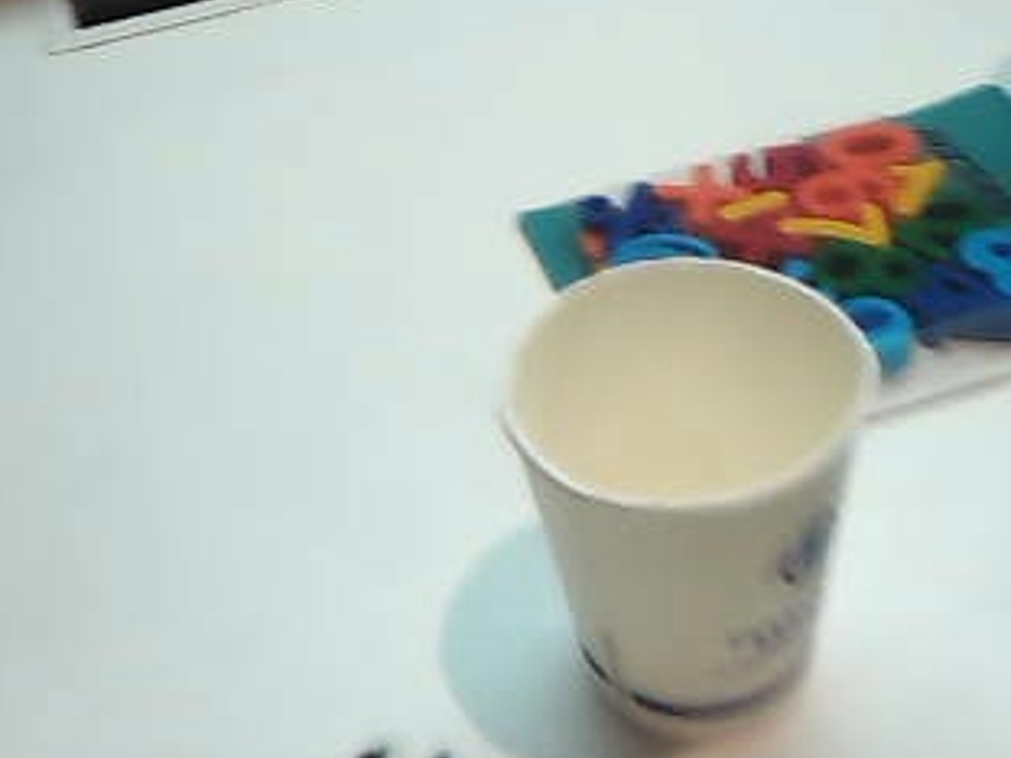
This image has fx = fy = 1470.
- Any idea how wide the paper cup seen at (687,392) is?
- Approximately 0.064 metres.
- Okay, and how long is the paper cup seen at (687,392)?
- close to 0.098 metres
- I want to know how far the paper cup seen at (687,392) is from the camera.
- Maybe 0.329 metres.
